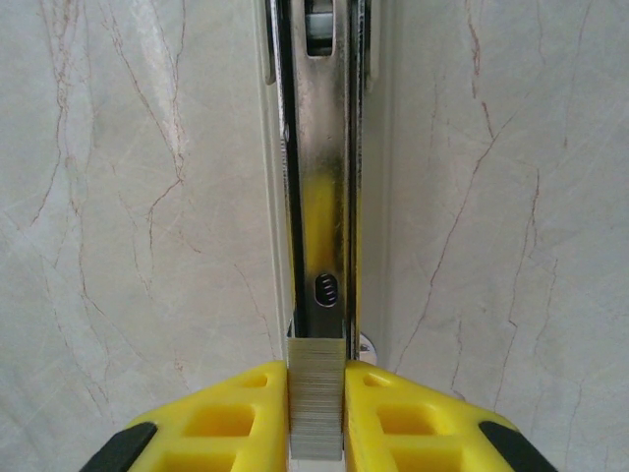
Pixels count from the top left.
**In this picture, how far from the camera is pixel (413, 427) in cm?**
About 7.1 cm.

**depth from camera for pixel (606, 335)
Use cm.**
About 12.1 cm.

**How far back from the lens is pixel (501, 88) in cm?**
About 9.2 cm.

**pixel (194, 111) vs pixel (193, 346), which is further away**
Pixel (193, 346).

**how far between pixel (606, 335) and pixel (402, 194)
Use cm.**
About 8.2 cm.

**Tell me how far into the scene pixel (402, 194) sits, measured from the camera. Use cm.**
About 10.8 cm.

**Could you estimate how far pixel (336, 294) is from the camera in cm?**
About 8.9 cm.

